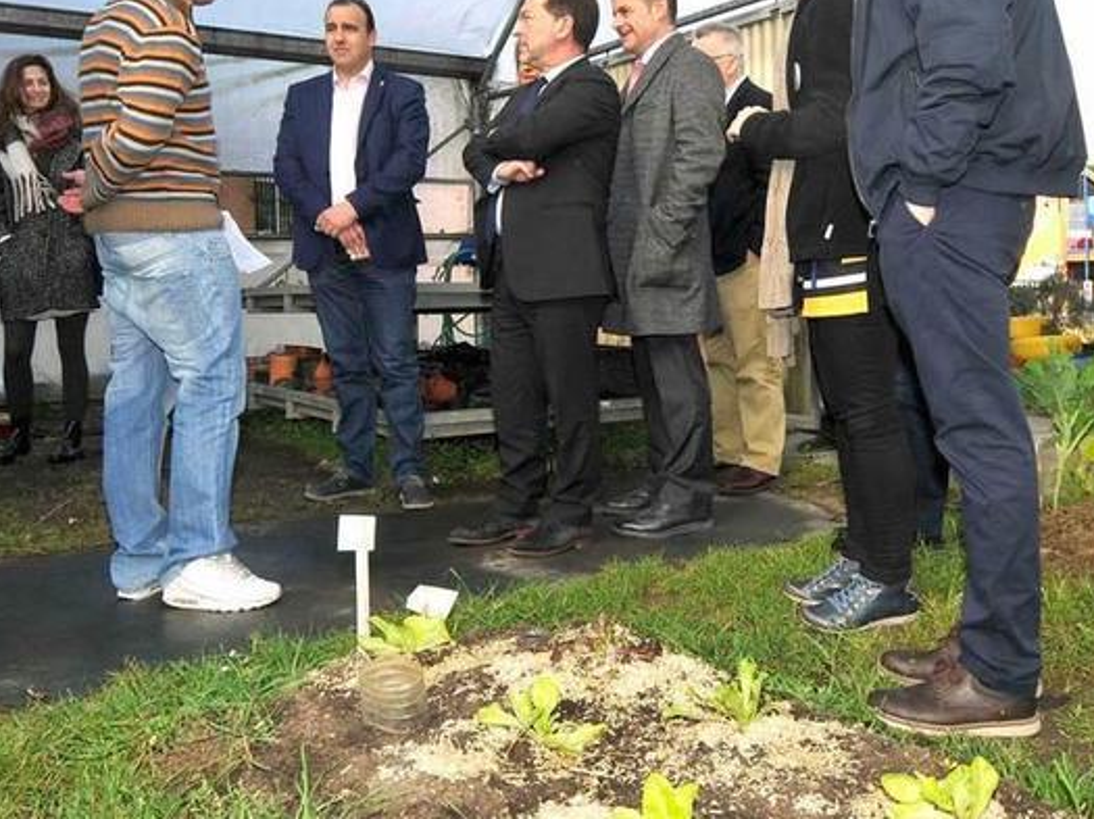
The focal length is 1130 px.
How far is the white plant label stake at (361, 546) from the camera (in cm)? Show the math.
Endpoints: (365, 514), (357, 642)
Real span ~ 27.3 cm
Span in pixels = sqrt((365 - 357)**2 + (642 - 514)**2) = 128 px
Distance = focal length * real span / span in pixels = 1130 * 27.3 / 128 = 241.0 cm
